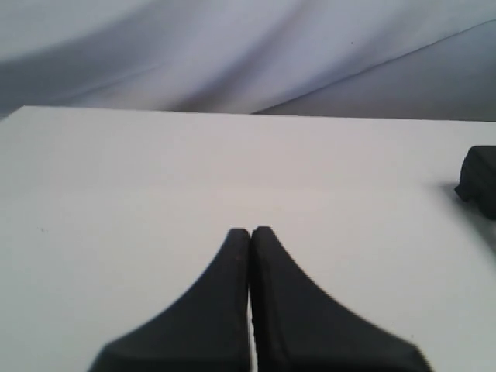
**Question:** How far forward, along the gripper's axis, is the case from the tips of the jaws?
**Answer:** Approximately 302 millimeters

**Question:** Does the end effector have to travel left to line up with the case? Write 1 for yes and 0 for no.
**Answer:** 0

